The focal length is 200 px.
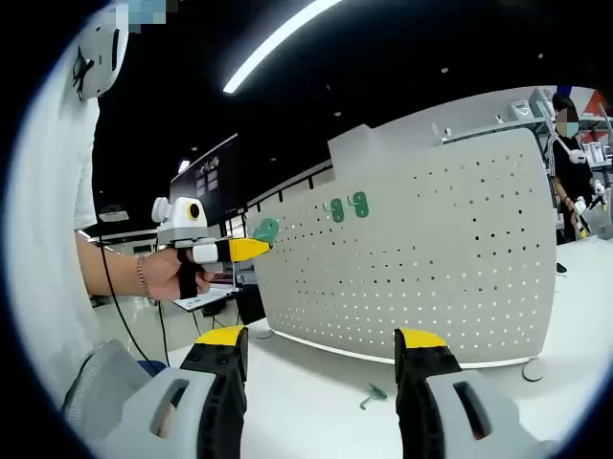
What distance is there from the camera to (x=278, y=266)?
0.520 m

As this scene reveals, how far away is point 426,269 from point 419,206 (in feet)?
0.322

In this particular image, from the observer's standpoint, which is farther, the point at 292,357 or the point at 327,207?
the point at 292,357

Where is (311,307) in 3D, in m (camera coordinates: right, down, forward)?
(-0.015, 0.169, 0.454)

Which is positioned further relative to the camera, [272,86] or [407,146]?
[407,146]

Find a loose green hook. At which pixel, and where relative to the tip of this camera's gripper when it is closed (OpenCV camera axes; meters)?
(374, 394), offset (0.083, 0.209, 0.122)

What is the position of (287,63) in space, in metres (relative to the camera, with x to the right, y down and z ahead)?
(-0.335, -1.890, 1.611)

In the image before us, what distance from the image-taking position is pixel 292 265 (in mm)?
482

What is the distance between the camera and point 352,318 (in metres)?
0.381

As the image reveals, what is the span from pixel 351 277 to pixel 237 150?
69.3 cm

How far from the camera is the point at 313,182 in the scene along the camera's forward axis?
4.044 meters

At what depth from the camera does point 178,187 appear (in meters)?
0.907

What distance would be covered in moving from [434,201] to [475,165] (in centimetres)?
8.7

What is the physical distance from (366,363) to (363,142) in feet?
9.719

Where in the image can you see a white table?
[316,421]

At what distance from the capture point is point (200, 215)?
0.274 m

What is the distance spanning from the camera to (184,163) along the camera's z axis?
2662 mm

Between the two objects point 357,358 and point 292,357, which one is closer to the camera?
point 357,358

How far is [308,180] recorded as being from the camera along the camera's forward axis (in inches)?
161.53
